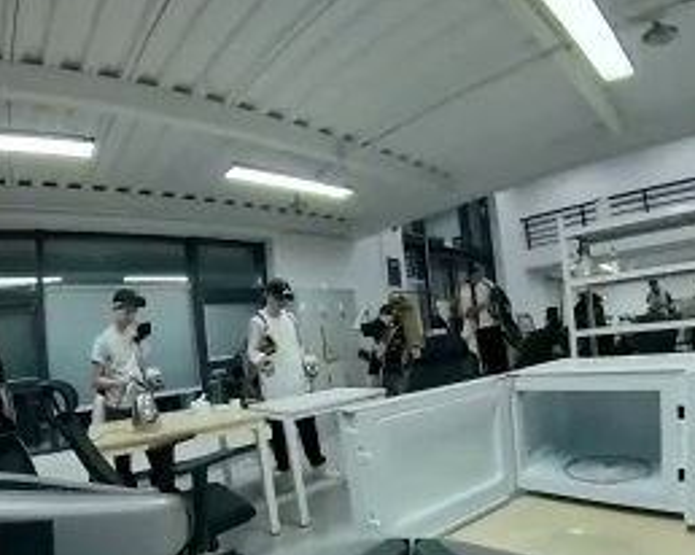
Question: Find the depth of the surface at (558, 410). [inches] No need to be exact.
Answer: That's 33 inches.

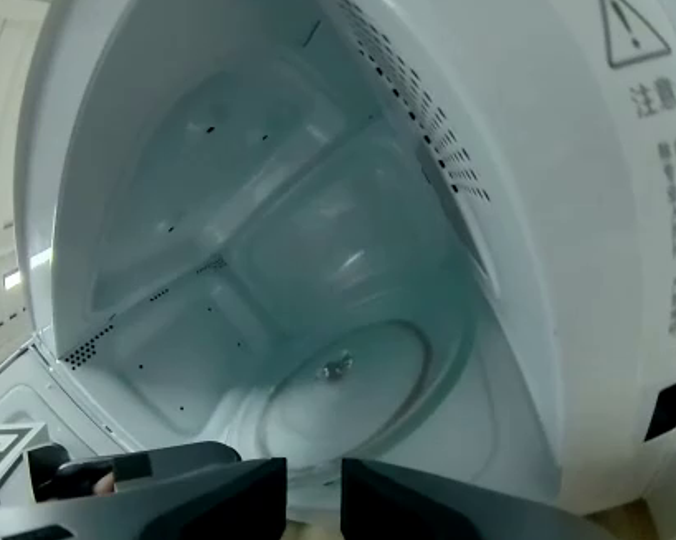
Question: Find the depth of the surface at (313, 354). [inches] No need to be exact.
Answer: That's 11 inches.

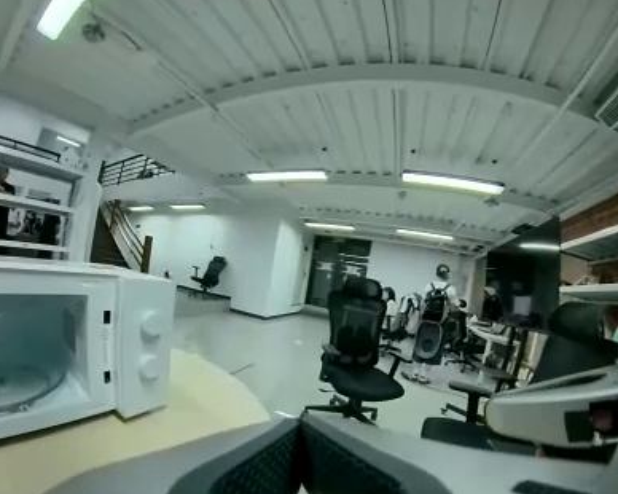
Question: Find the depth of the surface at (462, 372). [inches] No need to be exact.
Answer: That's 127 inches.

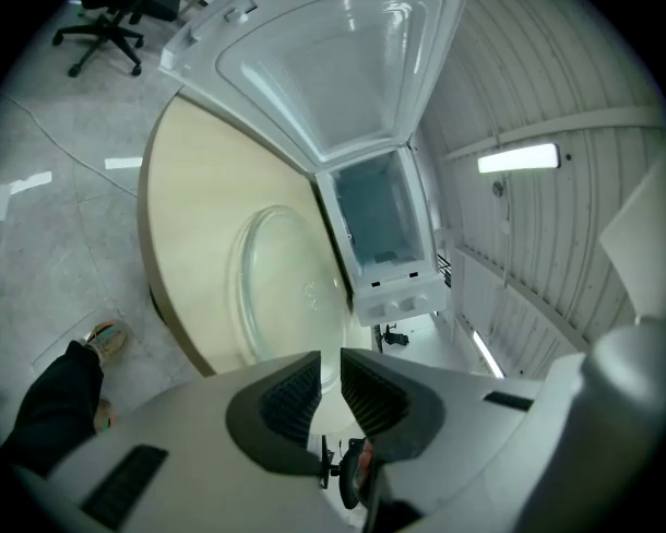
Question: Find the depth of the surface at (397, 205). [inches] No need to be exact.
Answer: That's 22 inches.

